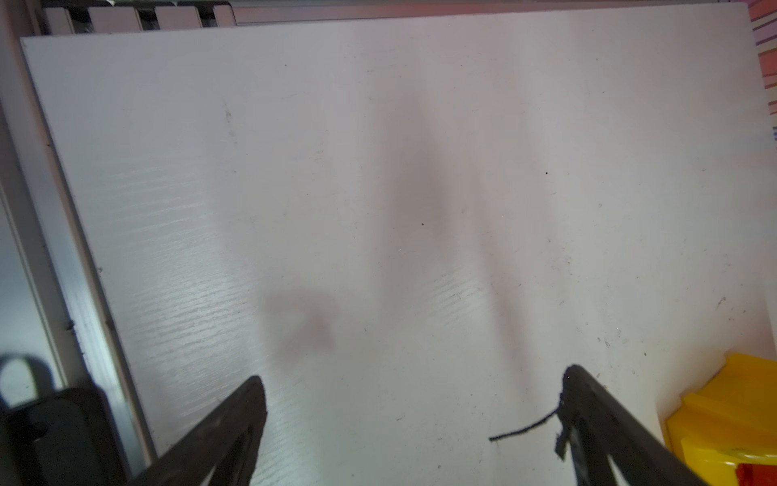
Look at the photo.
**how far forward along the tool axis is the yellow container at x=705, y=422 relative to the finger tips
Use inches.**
3.2 inches

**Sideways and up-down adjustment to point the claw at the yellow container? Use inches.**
right by 11.1 inches / down by 6.2 inches

